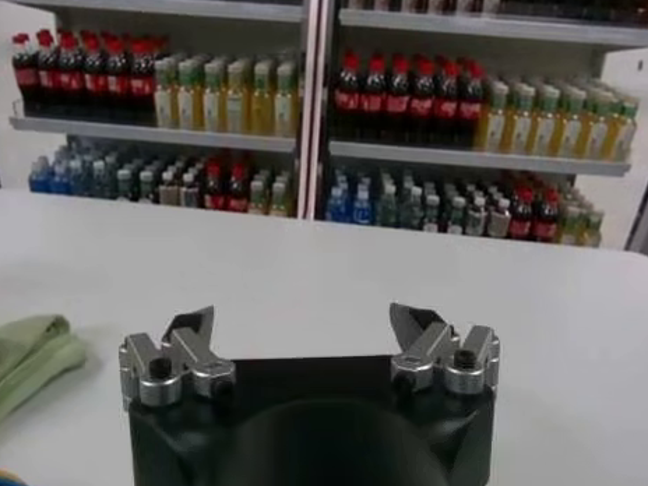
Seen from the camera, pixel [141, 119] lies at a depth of 1410 millimeters.
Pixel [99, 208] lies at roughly 603 millimeters from the camera.
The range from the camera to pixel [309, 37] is 1192 millimeters.
